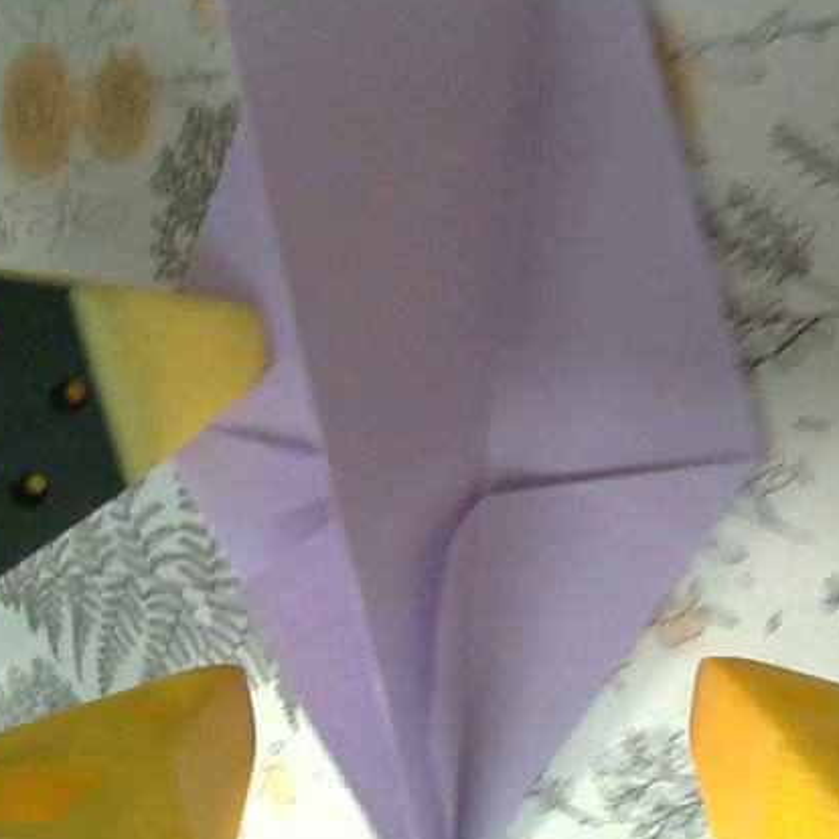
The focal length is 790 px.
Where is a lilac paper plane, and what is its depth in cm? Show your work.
Pixel: (495, 438)
Opposite edges: (183, 473), (725, 330)
Apparent span = √((725 - 183)² + (473 - 330)²) = 561 px
Physical span ≈ 11.8 cm
Distance from the camera = focal length · physical span / apparent span = 790 · 11.8 / 561 = 16.6 cm
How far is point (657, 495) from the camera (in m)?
0.148
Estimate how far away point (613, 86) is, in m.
0.146
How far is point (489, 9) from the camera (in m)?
0.147
